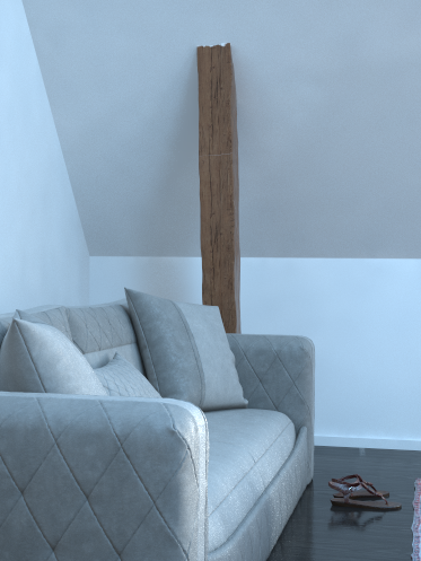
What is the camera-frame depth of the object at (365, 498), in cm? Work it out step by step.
Edge pixels: (331, 498), (401, 505)
Actual size across the line of sight ≈ 26.7 cm
Size in pixels = sqrt((401 - 331)^2 + (505 - 498)^2) = 70 px
Focal length ≈ 1000 px
Distance from the camera = focal length * actual size / size in pixels = 1000 * 26.7 / 70 = 381.4 cm
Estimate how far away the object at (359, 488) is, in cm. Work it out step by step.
Edge pixels: (335, 490), (388, 491)
Actual size across the line of sight ≈ 20.7 cm
Size in pixels = sqrt((388 - 335)^2 + (491 - 490)^2) = 53 px
Distance from the camera = focal length * actual size / size in pixels = 1000 * 20.7 / 53 = 390.6 cm
